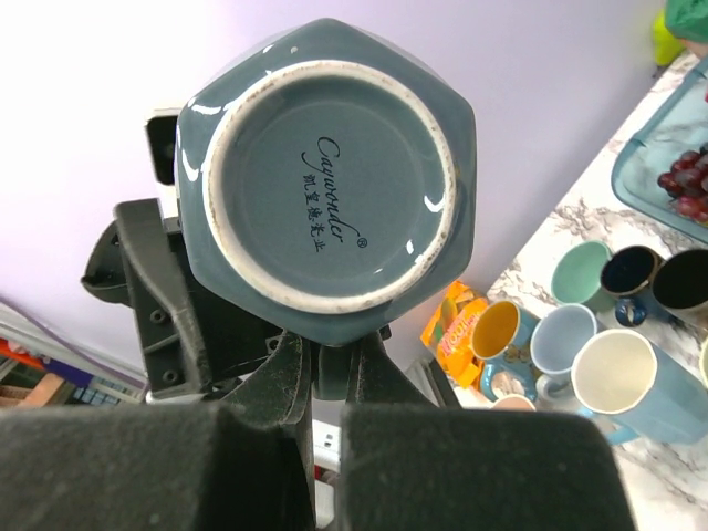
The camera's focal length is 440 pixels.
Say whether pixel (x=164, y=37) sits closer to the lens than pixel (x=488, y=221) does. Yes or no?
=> Yes
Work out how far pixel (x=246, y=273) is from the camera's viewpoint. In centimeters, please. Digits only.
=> 8.9
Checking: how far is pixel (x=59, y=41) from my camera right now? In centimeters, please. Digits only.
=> 59.9
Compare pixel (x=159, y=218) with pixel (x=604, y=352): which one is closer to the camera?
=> pixel (x=159, y=218)
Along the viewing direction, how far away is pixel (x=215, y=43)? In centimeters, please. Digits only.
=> 62.4
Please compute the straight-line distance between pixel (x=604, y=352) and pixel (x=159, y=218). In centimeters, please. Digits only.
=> 42.0
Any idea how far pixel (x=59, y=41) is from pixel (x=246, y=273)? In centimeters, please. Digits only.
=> 71.8
